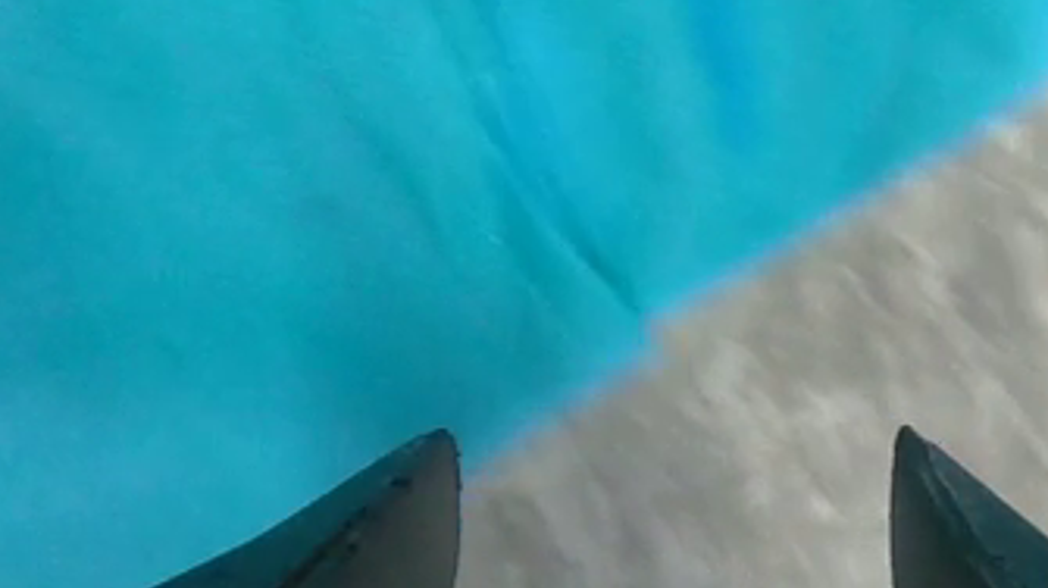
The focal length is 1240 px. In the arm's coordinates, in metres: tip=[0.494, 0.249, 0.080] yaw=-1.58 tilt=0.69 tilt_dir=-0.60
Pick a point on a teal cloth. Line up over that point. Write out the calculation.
Teal cloth: at (267, 4)
Going straight down, the gripper lands at: (559, 353)
Offset right in the picture ≈ -0.037 m
Offset up in the picture ≈ 0.053 m
Picture right, in the arm's axes = (cos(yaw), sin(yaw)) = (cos(-1.58), sin(-1.58)) = (-0.009, -1.000)
Picture up, in the arm's axes = (-sin(yaw), cos(yaw)) = (1.000, -0.009)
Move = offset right × picture right + offset up × picture up = -0.037 × (-0.009, -1.000) + 0.053 × (1.000, -0.009) = (0.053, 0.037) m
Target = tip + move = (0.494, 0.249) + (0.053, 0.037) = (0.547, 0.286) m
Length of the move = √(0.053² + 0.037²) = 0.065 m
Already lined up (within 0.02 m)? 0.065 ≥ 0.02, so no
